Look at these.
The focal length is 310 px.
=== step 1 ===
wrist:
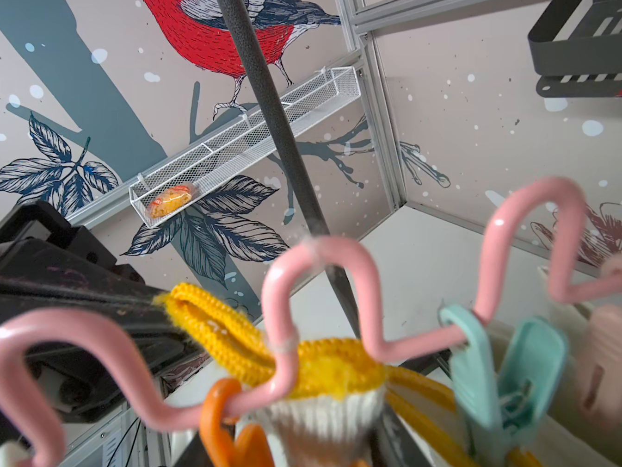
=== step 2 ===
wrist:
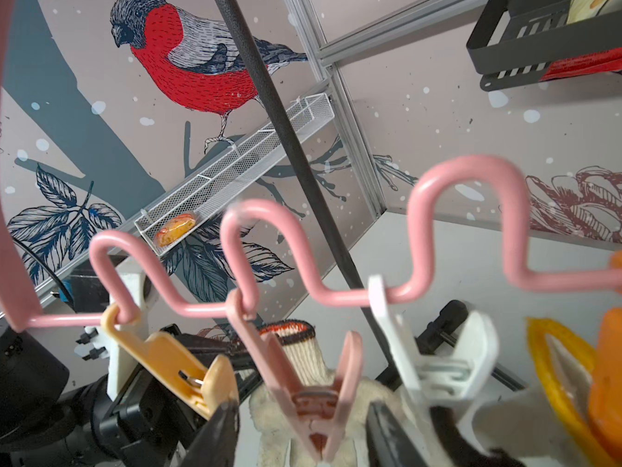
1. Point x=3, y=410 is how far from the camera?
Around 19.9 cm.
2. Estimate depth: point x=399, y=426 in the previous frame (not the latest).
Roughly 7.4 cm.
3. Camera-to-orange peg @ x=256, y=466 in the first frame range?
Roughly 7.4 cm.
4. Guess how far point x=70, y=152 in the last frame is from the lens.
Estimated at 51.3 cm.
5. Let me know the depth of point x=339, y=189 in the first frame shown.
Somewhere near 79.4 cm.
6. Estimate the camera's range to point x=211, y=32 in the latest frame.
I'd estimate 61.4 cm.
